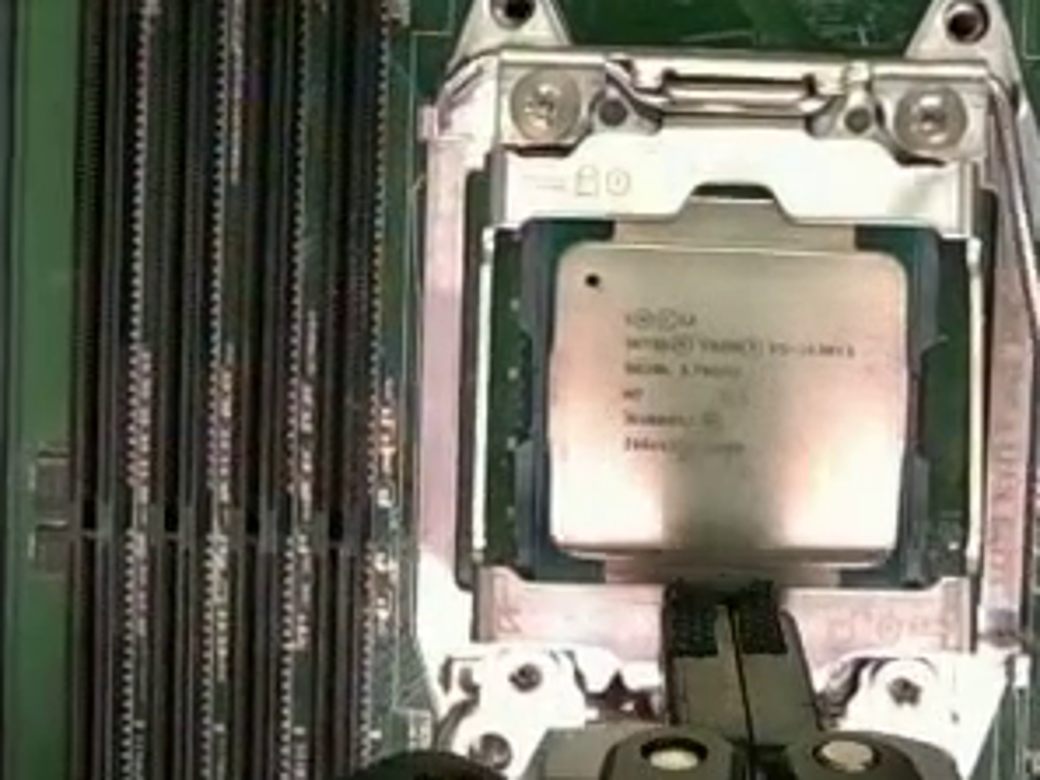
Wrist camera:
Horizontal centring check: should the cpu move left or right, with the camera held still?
Left.
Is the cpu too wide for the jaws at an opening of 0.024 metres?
Yes.
